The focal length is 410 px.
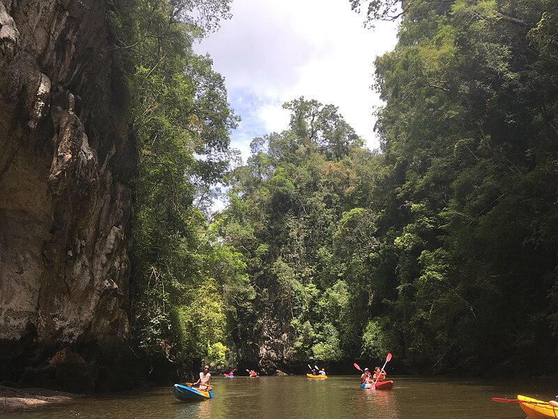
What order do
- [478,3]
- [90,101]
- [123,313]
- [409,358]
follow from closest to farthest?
[90,101] → [123,313] → [478,3] → [409,358]

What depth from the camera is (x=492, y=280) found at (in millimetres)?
14016

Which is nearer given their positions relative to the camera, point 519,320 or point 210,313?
point 519,320

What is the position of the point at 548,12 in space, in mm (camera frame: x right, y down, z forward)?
(7449, -5445, 11328)

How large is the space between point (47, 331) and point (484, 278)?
1294cm

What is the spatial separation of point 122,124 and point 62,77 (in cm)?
302

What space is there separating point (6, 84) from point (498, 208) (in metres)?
13.2

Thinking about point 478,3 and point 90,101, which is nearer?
point 90,101

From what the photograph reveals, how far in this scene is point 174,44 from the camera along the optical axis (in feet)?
43.8

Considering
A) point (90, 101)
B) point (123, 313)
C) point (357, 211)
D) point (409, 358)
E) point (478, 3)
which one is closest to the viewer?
point (90, 101)

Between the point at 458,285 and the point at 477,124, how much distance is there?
6237 millimetres

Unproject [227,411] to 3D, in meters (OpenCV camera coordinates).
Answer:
(-1.02, 4.01, 8.13)

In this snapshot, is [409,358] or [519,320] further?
[409,358]

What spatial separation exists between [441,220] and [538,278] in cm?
609

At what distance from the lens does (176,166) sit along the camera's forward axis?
14469mm

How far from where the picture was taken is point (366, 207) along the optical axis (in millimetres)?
29125

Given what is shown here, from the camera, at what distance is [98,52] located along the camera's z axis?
1006 cm

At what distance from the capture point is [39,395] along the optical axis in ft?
30.5

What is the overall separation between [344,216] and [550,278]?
15.7 metres

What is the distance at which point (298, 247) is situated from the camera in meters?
31.9

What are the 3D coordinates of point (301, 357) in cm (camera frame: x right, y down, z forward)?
(158, 1028, 2858)

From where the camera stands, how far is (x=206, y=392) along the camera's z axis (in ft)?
34.8

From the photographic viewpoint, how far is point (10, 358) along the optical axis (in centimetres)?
930
